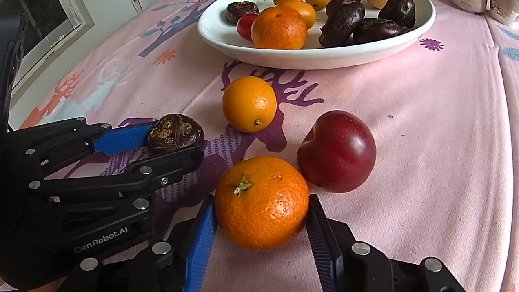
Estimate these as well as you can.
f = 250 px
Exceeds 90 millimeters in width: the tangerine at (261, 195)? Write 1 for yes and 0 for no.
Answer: 0
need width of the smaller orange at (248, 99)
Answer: 35 millimeters
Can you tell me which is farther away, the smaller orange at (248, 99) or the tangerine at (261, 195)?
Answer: The smaller orange
